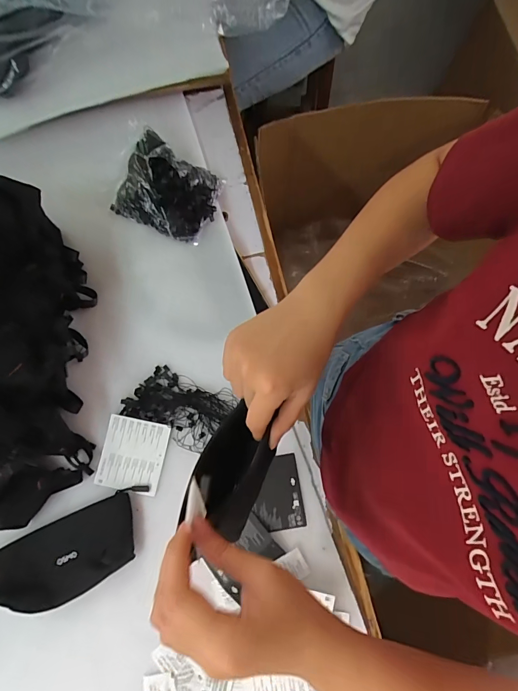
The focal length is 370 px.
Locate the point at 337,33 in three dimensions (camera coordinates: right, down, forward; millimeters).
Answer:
(156, -616, 733)

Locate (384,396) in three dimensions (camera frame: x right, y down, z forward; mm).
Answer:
(106, 43, 312)

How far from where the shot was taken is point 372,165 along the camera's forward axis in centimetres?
108.0

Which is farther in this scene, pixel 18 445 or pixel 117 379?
pixel 117 379

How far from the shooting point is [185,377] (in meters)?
0.553

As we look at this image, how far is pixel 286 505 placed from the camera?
0.517m

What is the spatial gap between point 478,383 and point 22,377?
472mm

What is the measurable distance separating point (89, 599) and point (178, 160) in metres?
0.633

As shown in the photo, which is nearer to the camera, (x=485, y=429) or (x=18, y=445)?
(x=485, y=429)

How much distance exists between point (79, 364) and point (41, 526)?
0.745 ft

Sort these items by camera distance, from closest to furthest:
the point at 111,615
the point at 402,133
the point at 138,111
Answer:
the point at 111,615 < the point at 138,111 < the point at 402,133

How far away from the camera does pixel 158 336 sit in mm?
565

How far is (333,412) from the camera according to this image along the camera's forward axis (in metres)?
0.378

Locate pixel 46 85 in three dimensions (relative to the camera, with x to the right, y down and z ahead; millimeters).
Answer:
(-365, -447, 637)

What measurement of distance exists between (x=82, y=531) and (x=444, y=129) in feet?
4.161

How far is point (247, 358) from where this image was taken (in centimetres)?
27.2

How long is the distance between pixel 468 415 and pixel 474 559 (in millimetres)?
92

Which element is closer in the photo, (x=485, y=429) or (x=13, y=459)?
(x=485, y=429)

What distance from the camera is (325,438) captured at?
0.391m

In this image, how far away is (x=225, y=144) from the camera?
2.057 ft

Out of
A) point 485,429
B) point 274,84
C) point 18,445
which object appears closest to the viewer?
point 485,429

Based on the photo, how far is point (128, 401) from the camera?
54.7 cm

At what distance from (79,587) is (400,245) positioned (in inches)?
22.01
